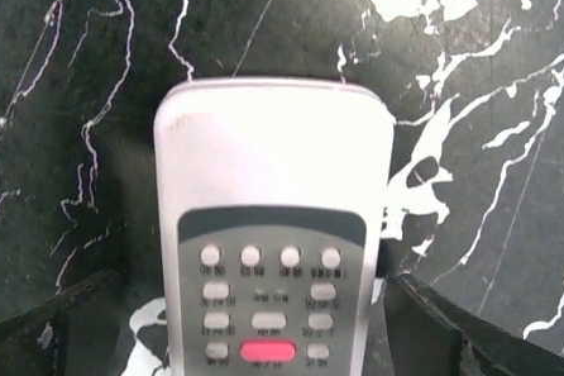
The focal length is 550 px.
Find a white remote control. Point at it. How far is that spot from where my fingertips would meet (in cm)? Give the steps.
Where the fingertips would meet: pixel (250, 284), depth ~ 14.9 cm
White remote control: pixel (272, 144), depth ~ 12.2 cm
Ahead = object depth - fingertip depth = 12.2 - 14.9 = -2.7 cm
Right of the fingertips ~ 0.6 cm
Down from the fingertips ~ -3.4 cm
Distance = sqrt(ahead**2 + right**2 + down**2) = sqrt((-2.7)**2 + 0.6**2 + (-3.4)**2) = 4.4 cm
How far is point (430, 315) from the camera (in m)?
0.107
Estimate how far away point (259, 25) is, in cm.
12.5
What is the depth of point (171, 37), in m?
0.125
